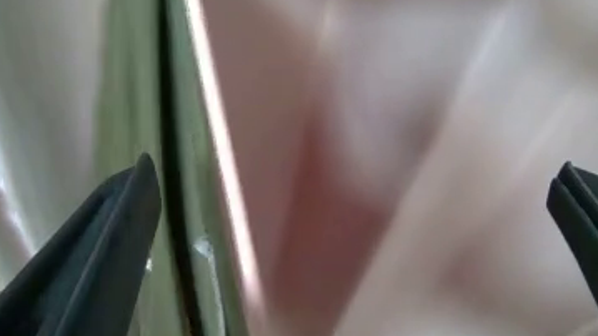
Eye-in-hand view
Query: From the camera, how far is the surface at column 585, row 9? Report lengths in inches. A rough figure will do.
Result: 13
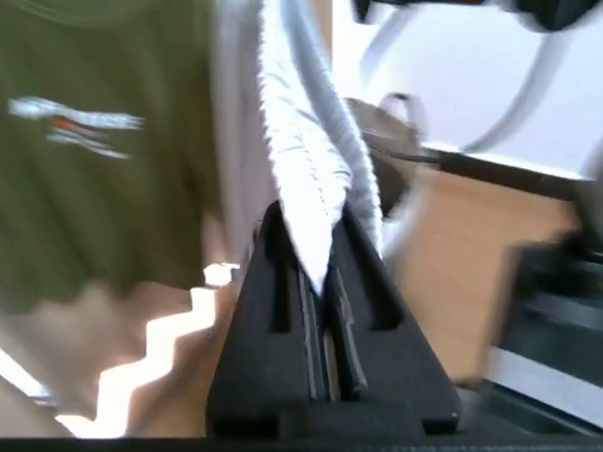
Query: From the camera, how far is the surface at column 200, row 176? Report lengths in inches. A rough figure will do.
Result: 24
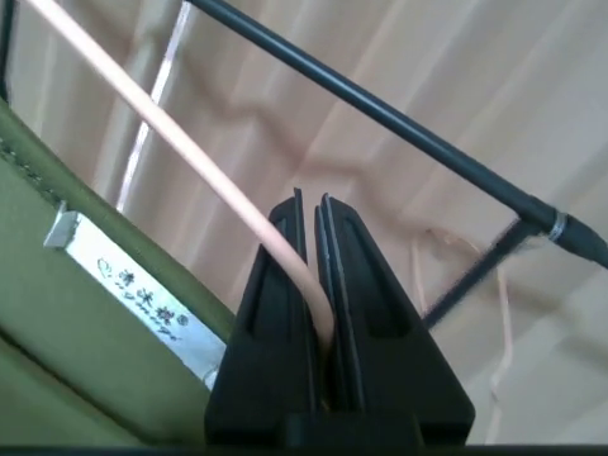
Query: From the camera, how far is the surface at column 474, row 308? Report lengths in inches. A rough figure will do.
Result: 32
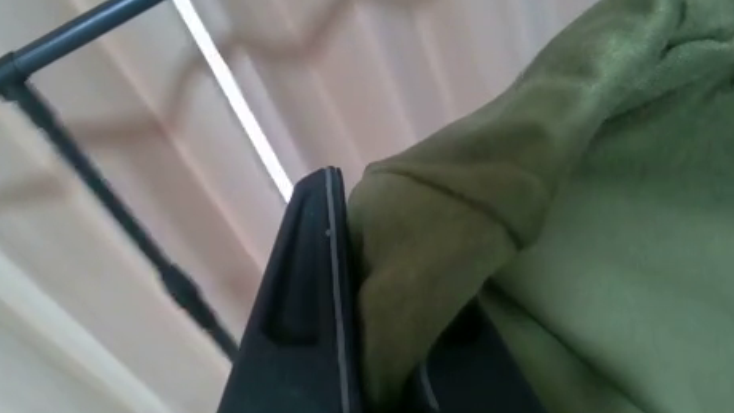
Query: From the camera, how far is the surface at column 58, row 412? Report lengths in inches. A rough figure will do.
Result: 35
